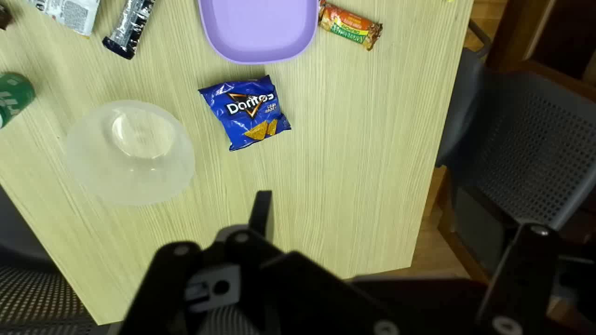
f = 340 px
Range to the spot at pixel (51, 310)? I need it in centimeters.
104.4 centimeters

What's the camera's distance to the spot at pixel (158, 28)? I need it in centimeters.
54.8 centimeters

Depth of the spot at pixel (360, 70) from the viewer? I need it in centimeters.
64.7 centimeters

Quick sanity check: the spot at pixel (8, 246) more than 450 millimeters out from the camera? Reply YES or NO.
YES

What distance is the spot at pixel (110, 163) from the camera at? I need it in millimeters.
646 millimeters

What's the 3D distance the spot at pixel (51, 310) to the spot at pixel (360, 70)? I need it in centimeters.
114.3 centimeters

